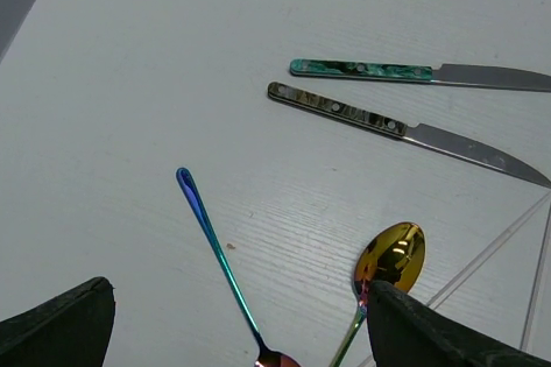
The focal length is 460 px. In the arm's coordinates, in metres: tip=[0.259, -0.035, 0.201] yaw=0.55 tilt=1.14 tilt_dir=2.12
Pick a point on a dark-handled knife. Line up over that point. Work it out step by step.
Dark-handled knife: pixel (430, 138)
Where the gripper would land: (248, 327)
Offset right in the image ≈ 0.143 m
Offset up in the image ≈ 0.147 m
Image right, in the arm's axes = (cos(yaw), sin(yaw)) = (cos(0.55), sin(0.55)) = (0.853, 0.523)
Image up, in the arm's axes = (-sin(yaw), cos(yaw)) = (-0.523, 0.853)
Move = offset right × image right + offset up × image up = 0.143 × (0.853, 0.523) + 0.147 × (-0.523, 0.853) = (0.045, 0.200) m
Goal = tip + move = (0.259, -0.035) + (0.045, 0.200) = (0.304, 0.165) m
Length of the move = √(0.045² + 0.200²) = 0.205 m
Lined up before the move (within 0.02 m)? 0.205 ≥ 0.02, so no
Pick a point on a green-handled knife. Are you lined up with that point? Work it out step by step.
Green-handled knife: pixel (456, 76)
Where the gripper would land: (248, 327)
Offset right in the image ≈ 0.169 m
Offset up in the image ≈ 0.200 m
Image right, in the arm's axes = (cos(yaw), sin(yaw)) = (cos(0.55), sin(0.55)) = (0.853, 0.523)
Image up, in the arm's axes = (-sin(yaw), cos(yaw)) = (-0.523, 0.853)
Move = offset right × image right + offset up × image up = 0.169 × (0.853, 0.523) + 0.200 × (-0.523, 0.853) = (0.040, 0.259) m
Goal = tip + move = (0.259, -0.035) + (0.040, 0.259) = (0.299, 0.224) m
Length of the move = √(0.040² + 0.259²) = 0.262 m
Lined up (within 0.02 m)? 0.262 ≥ 0.02, so no
